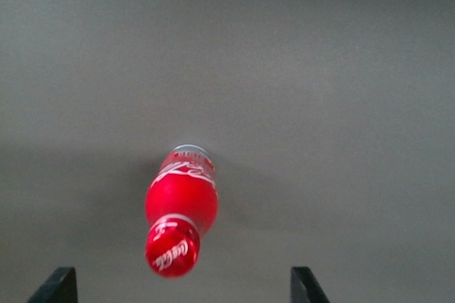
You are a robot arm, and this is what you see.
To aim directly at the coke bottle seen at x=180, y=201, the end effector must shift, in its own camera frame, up.
